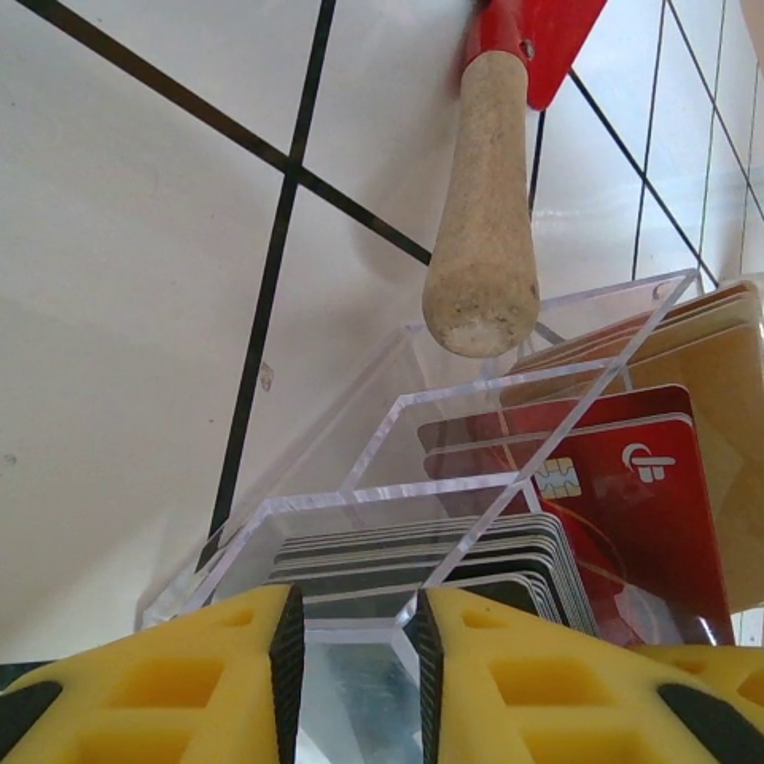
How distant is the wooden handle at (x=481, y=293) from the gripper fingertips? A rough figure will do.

Around 2 in, I'd say.

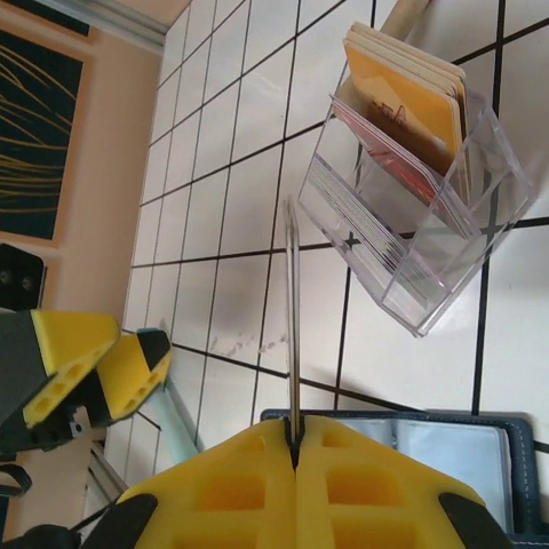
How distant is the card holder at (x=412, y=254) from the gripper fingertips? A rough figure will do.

Around 5 in, I'd say.

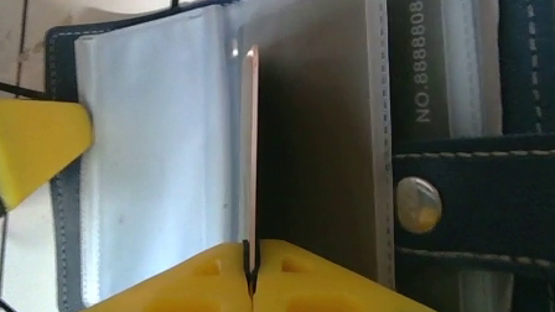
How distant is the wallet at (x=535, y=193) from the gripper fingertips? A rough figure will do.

Around 2 in, I'd say.

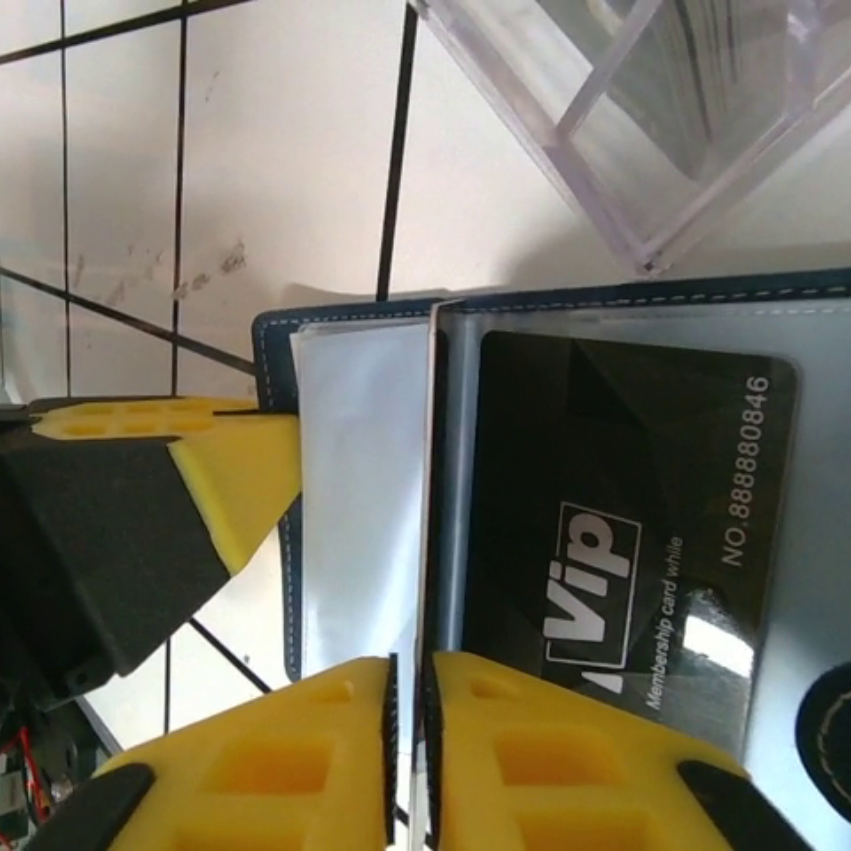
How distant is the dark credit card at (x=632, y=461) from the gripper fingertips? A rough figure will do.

Around 2 in, I'd say.

